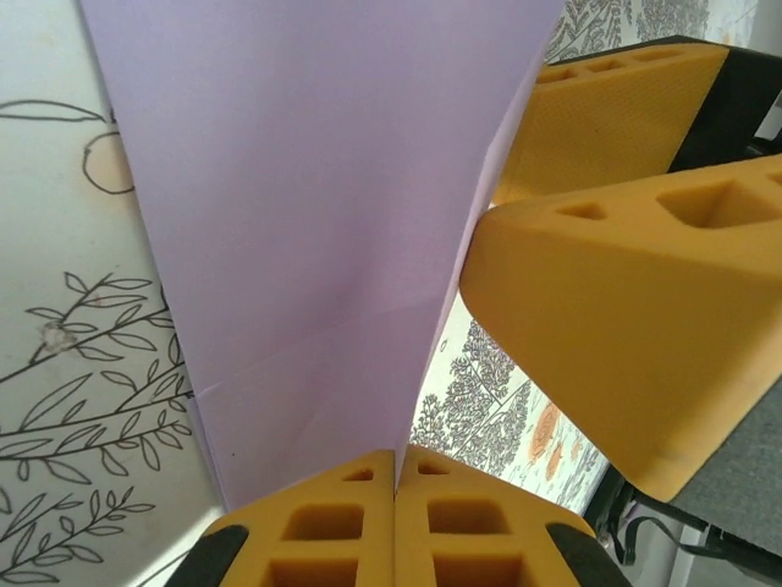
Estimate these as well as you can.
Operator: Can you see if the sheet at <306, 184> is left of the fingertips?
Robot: Yep.
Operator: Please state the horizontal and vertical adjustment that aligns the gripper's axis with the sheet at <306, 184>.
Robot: The gripper should go 1.6 centimeters to the left and 5.3 centimeters up.
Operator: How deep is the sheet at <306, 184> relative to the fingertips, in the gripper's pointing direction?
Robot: Something like 1.3 centimeters.
